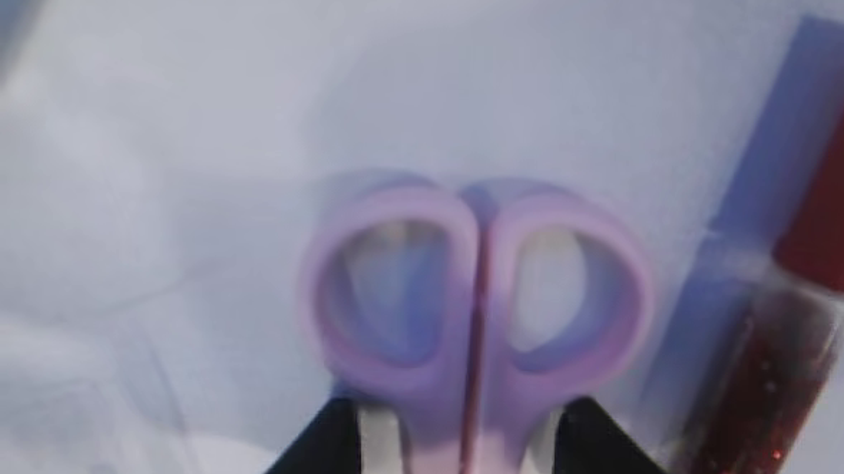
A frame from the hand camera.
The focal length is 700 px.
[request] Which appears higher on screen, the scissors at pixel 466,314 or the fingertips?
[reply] The scissors at pixel 466,314
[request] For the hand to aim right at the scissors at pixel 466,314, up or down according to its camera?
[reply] Up
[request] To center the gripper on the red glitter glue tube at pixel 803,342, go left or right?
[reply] Right
